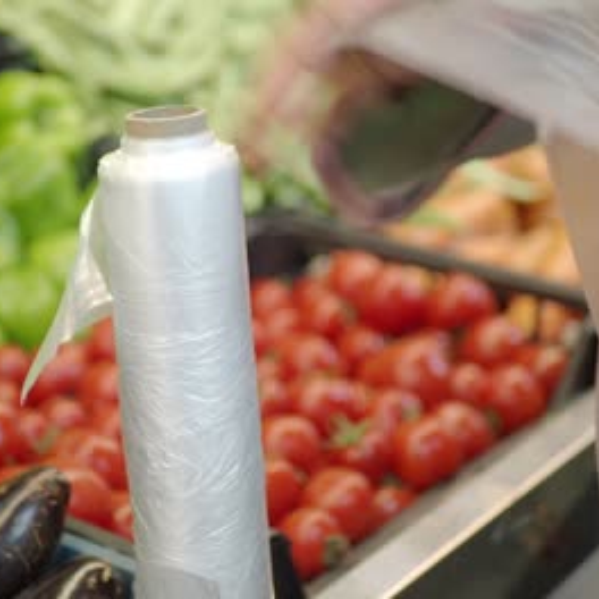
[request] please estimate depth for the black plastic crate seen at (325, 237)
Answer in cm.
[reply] 189.4 cm
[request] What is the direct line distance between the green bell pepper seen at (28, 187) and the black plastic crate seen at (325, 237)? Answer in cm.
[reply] 27.3 cm
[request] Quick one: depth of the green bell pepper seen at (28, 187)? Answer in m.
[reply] 1.872 m
